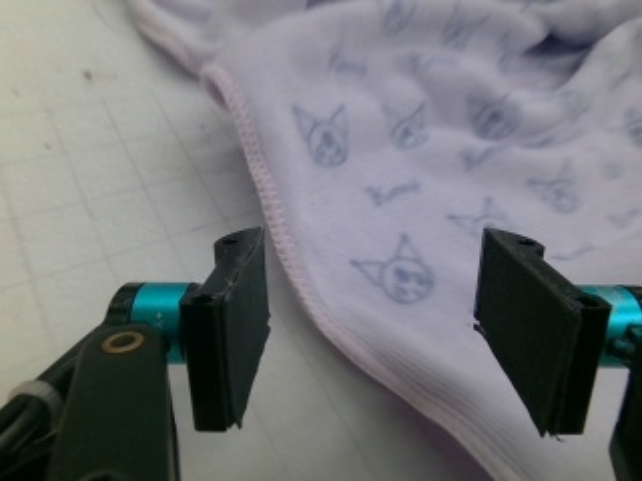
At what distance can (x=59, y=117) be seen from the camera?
16.4cm

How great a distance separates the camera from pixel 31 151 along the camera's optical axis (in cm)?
15.1

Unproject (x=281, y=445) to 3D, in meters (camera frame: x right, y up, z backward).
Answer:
(-0.010, -0.054, -0.115)

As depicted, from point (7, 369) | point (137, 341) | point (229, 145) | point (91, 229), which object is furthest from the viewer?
point (229, 145)

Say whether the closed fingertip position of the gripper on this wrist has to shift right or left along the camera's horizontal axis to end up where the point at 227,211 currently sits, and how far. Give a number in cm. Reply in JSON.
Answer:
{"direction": "left", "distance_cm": 4.6}

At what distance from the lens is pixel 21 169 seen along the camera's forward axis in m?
0.146

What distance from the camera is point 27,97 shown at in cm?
16.5

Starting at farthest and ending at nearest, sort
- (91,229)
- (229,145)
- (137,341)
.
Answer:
(229,145) > (91,229) > (137,341)

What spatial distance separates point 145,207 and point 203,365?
96 mm

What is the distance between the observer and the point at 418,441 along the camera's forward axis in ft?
0.407

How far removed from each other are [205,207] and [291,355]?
62mm

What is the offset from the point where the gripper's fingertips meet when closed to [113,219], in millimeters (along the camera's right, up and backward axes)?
(-80, 14, -30)

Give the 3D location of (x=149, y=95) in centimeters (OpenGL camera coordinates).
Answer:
(-7.1, 6.1, -18.3)

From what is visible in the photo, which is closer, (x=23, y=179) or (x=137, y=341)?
(x=137, y=341)

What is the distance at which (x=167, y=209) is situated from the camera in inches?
5.95

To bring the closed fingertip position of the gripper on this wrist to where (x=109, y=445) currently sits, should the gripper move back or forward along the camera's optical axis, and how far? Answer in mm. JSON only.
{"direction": "back", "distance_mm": 63}

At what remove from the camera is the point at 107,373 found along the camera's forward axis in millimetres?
61

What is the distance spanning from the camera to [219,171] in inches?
6.59

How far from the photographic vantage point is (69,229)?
0.138 m

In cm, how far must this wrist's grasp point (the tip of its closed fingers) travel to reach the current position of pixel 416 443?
5.4

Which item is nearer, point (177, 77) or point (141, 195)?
point (141, 195)

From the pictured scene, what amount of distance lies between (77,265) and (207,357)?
8.5 centimetres

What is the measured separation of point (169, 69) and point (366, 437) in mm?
172

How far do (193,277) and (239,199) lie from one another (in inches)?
1.45

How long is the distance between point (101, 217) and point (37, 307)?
35mm

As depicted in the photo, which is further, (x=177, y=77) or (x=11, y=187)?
(x=177, y=77)

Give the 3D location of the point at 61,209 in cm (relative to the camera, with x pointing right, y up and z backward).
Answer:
(-8.3, 1.0, -14.1)
